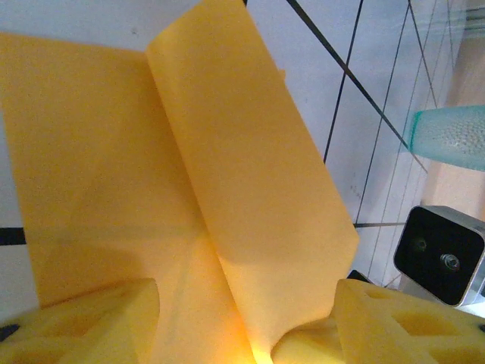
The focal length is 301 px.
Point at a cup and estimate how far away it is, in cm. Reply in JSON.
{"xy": [451, 136], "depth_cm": 33.3}
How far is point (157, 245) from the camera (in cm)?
9.7
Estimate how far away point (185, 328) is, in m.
0.12
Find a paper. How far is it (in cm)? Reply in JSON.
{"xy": [249, 189], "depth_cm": 8.9}
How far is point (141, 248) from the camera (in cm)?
9.2
